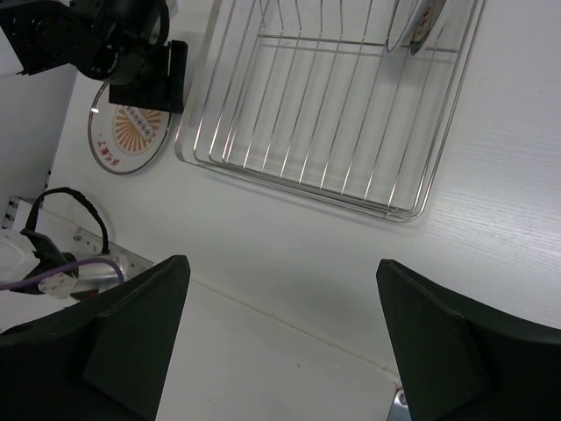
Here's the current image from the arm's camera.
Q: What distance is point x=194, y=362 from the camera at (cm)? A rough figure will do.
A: 52 centimeters
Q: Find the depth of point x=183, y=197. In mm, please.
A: 563 millimeters
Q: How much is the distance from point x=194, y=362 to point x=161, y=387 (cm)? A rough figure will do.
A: 45 centimeters
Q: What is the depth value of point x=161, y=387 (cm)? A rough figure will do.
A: 12 centimeters
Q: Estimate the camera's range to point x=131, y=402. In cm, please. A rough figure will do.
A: 9 centimeters
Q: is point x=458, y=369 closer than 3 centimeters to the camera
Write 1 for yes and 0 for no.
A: 0
